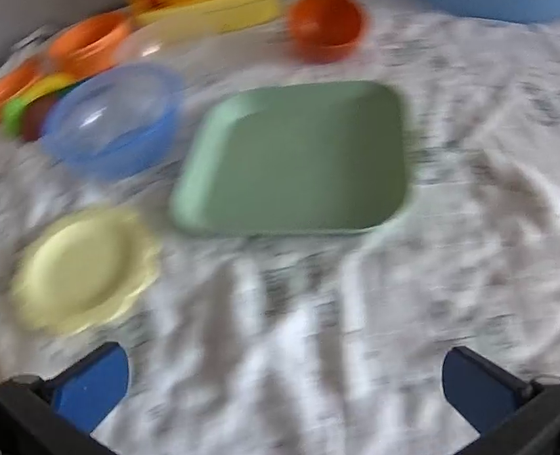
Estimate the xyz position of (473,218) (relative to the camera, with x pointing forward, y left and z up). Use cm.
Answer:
(25.6, -10.7, 0.5)

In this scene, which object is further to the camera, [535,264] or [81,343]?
[81,343]

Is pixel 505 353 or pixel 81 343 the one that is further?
pixel 81 343

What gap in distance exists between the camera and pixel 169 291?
0.27m

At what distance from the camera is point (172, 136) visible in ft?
1.08

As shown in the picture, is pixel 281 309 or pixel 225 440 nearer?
pixel 225 440

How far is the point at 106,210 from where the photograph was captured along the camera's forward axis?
0.32 metres

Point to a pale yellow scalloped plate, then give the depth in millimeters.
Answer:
[85,268], 294 millimeters

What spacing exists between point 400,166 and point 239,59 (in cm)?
19.9

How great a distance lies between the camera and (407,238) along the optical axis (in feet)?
0.85

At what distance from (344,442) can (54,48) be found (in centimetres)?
48.4

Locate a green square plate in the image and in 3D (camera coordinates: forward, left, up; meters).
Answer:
[299,160], at (0.316, -0.012, 0.044)

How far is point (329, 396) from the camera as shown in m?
0.21

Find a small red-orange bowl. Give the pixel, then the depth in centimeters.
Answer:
[326, 25], 38.6 centimeters

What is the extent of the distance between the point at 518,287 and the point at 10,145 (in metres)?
0.45

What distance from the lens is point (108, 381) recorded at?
4.38 inches

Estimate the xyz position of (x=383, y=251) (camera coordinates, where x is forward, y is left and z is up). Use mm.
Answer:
(257, -55, -13)

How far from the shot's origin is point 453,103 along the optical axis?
320mm

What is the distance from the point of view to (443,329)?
0.22m

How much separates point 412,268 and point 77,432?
205 millimetres

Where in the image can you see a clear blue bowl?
[115,121]
